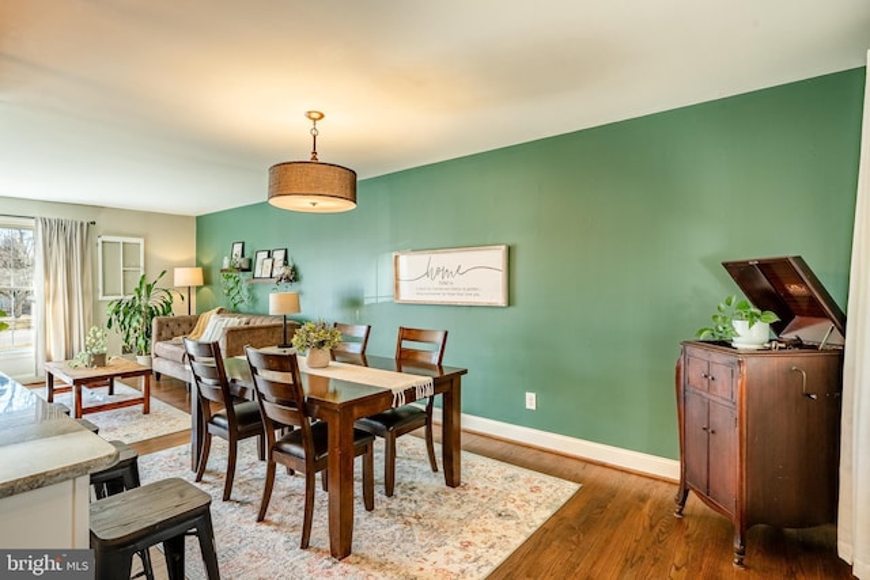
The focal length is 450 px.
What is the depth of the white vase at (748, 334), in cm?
210.7
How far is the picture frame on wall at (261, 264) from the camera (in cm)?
578.1
